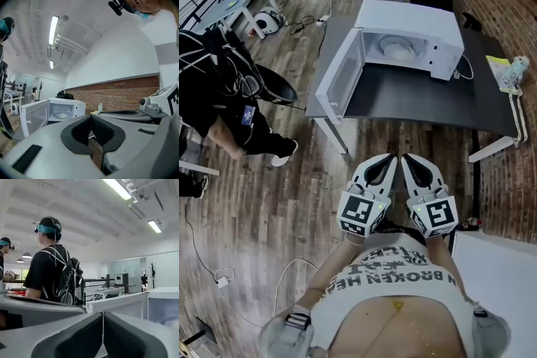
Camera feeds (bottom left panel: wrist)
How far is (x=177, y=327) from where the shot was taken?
0.444 meters

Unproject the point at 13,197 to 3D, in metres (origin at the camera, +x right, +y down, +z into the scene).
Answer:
(-2.378, -2.082, 2.652)

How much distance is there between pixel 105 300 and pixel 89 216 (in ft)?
14.011

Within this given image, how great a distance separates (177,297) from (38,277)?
33.29 inches

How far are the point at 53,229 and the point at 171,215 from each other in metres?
4.132

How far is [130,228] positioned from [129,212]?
110.3 cm

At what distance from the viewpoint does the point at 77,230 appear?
494.7 cm

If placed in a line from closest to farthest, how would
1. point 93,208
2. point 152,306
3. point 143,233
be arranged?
point 152,306 → point 93,208 → point 143,233

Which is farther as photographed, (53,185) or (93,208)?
(93,208)

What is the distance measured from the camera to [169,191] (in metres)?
1.987

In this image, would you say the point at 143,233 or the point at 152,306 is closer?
the point at 152,306

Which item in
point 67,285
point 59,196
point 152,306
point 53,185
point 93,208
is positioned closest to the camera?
point 152,306

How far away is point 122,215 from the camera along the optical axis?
3.827 meters

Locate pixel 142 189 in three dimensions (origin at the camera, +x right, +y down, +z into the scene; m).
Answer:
(1.218, -1.850, 2.017)

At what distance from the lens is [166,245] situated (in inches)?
163.67

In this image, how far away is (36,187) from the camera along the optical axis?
97.11 inches

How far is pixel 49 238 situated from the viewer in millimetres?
985

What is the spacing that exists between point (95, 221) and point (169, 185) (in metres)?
3.172

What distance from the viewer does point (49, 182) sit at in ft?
7.395

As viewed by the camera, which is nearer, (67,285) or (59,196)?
(67,285)

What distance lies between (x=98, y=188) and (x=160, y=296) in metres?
3.045

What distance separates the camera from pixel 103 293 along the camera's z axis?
9.152 ft

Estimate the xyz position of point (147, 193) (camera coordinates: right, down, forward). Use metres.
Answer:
(1.336, -1.755, 2.006)
